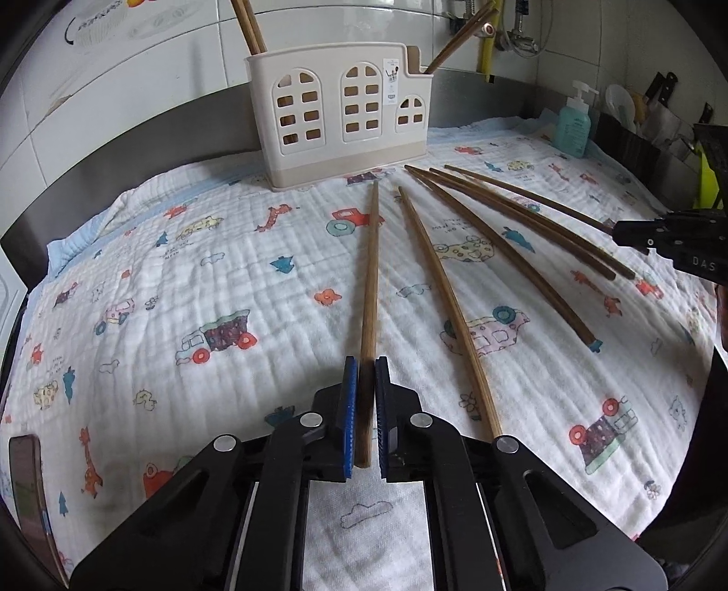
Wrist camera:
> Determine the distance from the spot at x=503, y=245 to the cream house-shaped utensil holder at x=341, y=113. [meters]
0.188
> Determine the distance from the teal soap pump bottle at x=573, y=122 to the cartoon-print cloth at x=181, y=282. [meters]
0.628
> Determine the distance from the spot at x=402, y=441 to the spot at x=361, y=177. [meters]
0.253
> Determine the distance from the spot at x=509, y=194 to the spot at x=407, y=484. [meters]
0.271
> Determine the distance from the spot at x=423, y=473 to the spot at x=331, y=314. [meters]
0.104
